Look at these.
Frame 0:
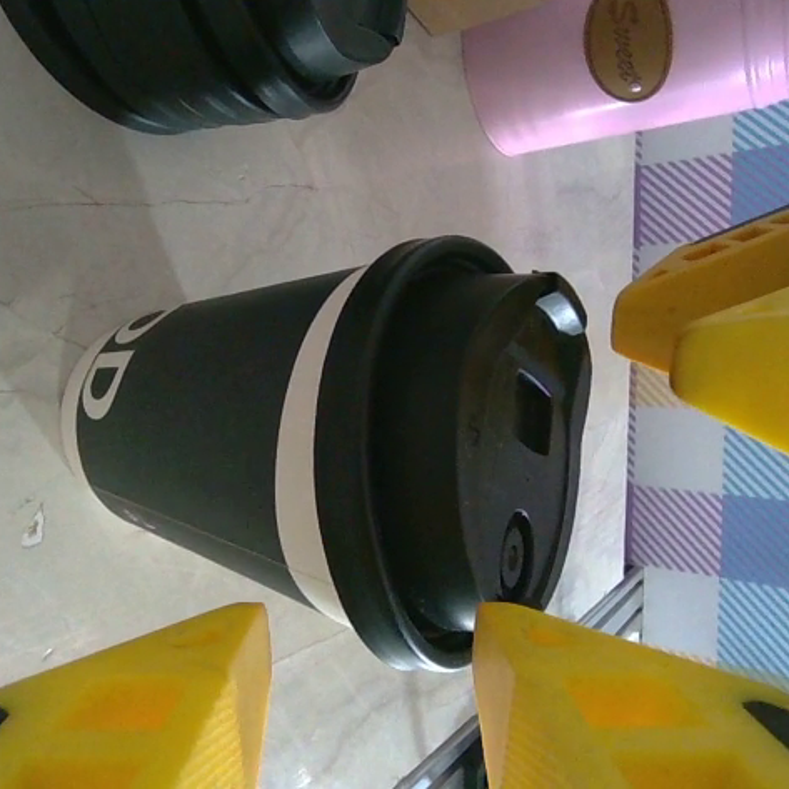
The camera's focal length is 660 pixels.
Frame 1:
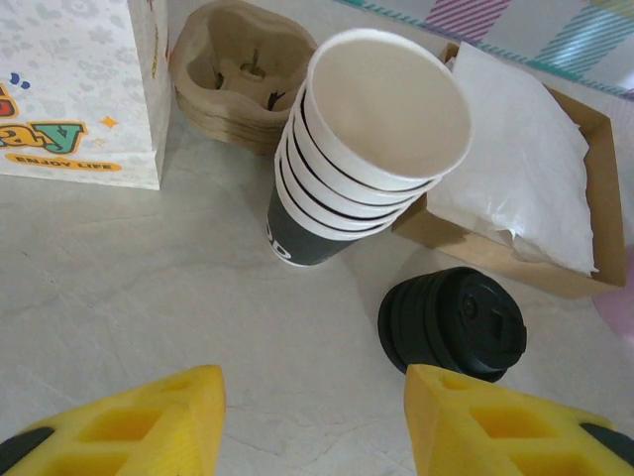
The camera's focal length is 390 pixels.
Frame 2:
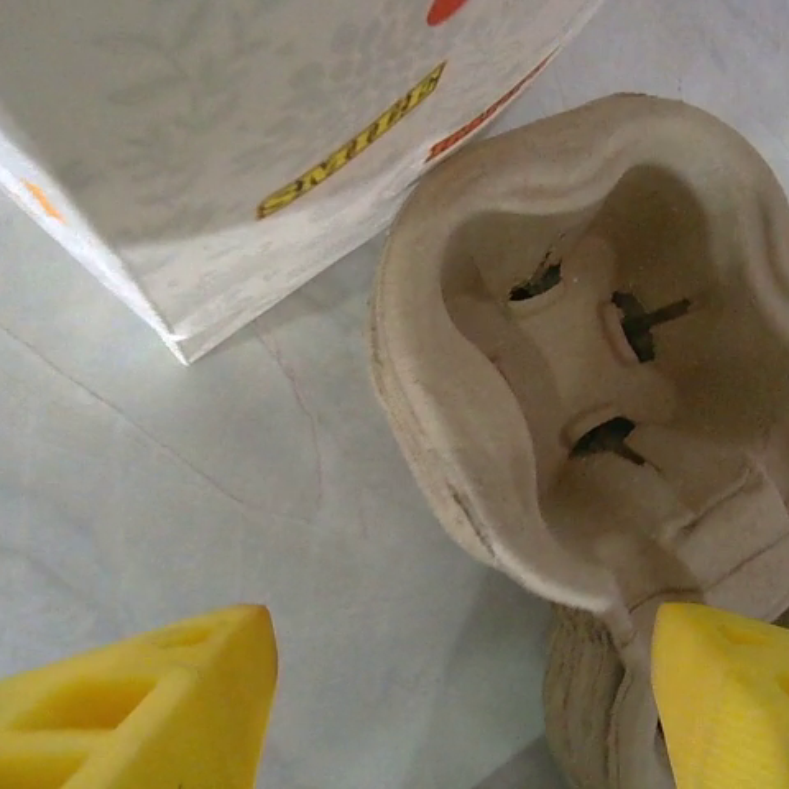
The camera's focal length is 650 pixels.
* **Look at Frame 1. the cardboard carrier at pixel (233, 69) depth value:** 335mm.
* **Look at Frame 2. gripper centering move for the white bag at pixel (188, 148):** 25mm left; 67mm up.
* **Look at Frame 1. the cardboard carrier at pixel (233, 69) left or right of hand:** Left.
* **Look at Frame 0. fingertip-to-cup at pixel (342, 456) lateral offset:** 4mm left.
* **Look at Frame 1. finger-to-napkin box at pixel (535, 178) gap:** 374mm.
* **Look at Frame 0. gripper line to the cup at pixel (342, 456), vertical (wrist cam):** 17mm up.
